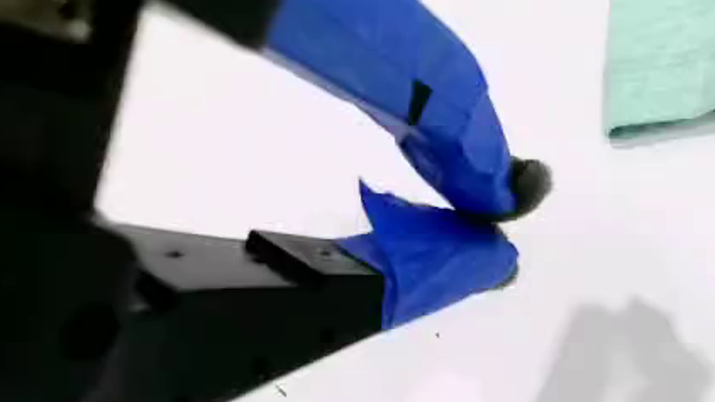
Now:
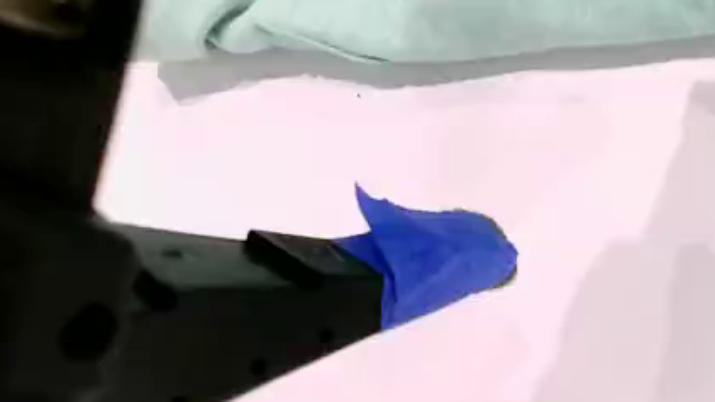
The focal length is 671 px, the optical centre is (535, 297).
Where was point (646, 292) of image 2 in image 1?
out of view
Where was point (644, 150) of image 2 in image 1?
out of view
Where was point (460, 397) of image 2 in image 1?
out of view
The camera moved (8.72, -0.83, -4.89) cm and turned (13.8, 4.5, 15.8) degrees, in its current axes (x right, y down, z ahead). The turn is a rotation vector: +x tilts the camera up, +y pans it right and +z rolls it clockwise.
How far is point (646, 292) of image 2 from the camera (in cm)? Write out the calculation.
Same point in image 1: out of view, so can't triangulate
Estimated depth ≈ 16.0 cm
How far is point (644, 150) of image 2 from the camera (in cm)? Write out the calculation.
Same point in image 1: out of view, so can't triangulate
Estimated depth ≈ 16.0 cm
